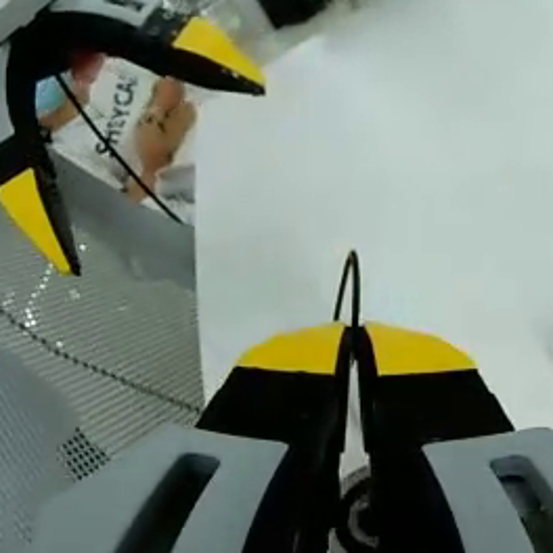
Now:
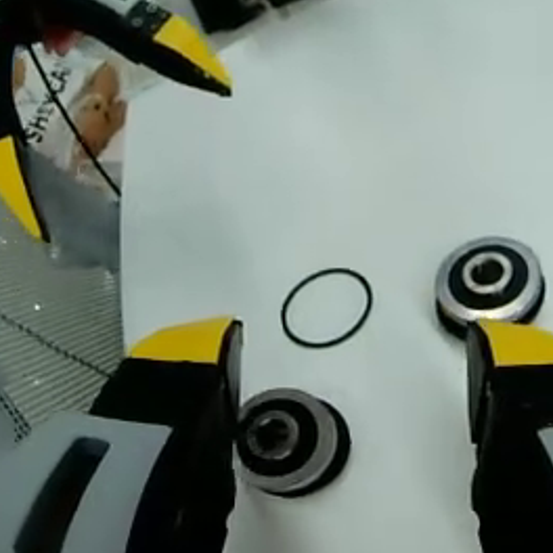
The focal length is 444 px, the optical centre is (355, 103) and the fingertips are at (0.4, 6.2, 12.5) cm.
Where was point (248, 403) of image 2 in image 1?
[349, 477]
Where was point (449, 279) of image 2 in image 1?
out of view
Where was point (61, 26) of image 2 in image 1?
[83, 49]
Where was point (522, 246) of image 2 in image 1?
out of view
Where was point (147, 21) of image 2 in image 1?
[165, 29]
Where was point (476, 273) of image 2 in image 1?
out of view
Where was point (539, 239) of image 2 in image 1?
out of view
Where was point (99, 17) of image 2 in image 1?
[115, 34]
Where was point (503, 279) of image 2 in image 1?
out of view
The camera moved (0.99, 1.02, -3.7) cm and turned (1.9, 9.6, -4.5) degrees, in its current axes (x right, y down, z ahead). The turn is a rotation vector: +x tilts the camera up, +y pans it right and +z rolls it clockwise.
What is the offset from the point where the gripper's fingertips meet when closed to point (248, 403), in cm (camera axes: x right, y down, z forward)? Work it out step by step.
Same point in image 1: (349, 477)
Lens distortion: too large to triangulate
Estimated depth ≈ 13.3 cm
Right of the camera ≈ -3.9 cm
Down from the camera ≈ 11.0 cm
Offset = (right, down, depth) − fingertips = (-3.9, 11.0, 13.3) − (0.4, 6.2, 12.5) = (-4.3, 4.8, 0.8) cm
Between the fingers? no
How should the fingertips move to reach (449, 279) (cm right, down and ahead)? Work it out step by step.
Same point in image 1: out of view, so can't triangulate
Estimated depth ≈ 15.8 cm
Right of the camera ≈ 3.6 cm
Down from the camera ≈ 6.7 cm
Offset = (right, down, depth) − fingertips = (3.6, 6.7, 15.8) − (0.4, 6.2, 12.5) = (3.2, 0.5, 3.3) cm
Between the fingers? no
